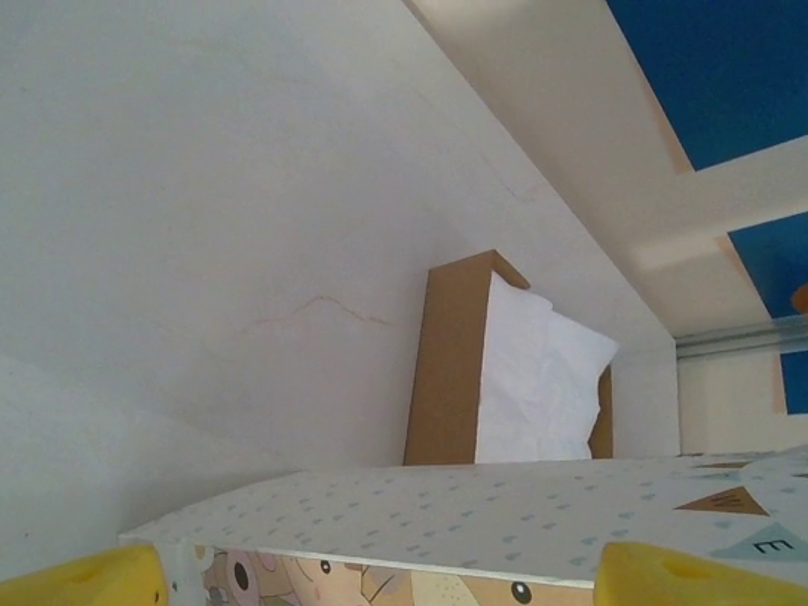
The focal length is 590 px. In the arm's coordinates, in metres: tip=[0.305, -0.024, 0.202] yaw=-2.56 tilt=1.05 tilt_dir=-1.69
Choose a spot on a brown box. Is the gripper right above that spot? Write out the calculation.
Brown box: pixel (444, 409)
Spot straight below the gripper: (3, 547)
Error right in the picture ≈ 0.236 m
Error up in the picture ≈ 0.080 m
Picture right, in the arm's axes = (cos(yaw), sin(yaw)) = (cos(-2.56), sin(-2.56)) = (-0.836, -0.549)
Picture up, in the arm's axes = (-sin(yaw), cos(yaw)) = (0.549, -0.836)
Move = error right × picture right + error up × picture up = 0.236 × (-0.836, -0.549) + 0.080 × (0.549, -0.836) = (-0.153, -0.196) m
Target = tip + move = (0.305, -0.024) + (-0.153, -0.196) = (0.152, -0.220) m
Length of the move = √((-0.153)² + (-0.196)²) = 0.249 m
Lined up (within 0.02 m)? 0.249 ≥ 0.02, so no
